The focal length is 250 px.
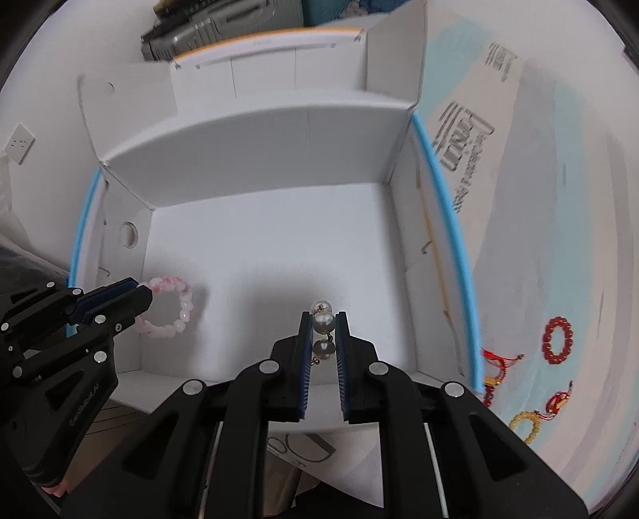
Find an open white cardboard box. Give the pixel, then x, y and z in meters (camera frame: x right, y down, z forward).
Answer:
(256, 148), at (-0.067, -0.108, 0.215)

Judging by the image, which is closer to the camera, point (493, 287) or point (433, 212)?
point (433, 212)

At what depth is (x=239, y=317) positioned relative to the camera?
0.241 m

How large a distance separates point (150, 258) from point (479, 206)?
1.460ft

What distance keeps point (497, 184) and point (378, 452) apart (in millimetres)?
395

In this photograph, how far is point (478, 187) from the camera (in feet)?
0.964

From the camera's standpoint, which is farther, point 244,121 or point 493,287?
point 493,287

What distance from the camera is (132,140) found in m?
0.176

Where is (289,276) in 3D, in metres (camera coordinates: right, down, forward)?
(-0.037, 0.017, 0.253)

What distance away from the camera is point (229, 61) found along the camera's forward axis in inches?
11.19

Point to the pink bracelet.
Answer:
(185, 308)

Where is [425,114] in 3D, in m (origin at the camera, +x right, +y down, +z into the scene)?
(0.171, -0.248, 0.341)

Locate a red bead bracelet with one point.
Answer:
(558,334)

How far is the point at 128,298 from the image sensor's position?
0.111 meters

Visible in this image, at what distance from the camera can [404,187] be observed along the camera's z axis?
0.752 ft

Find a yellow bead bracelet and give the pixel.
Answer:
[526, 427]

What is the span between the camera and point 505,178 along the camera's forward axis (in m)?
0.303

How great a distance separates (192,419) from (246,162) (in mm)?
238

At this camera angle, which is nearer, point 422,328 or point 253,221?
point 422,328

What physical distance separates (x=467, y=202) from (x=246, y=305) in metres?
0.302

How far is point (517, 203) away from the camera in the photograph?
11.35 inches
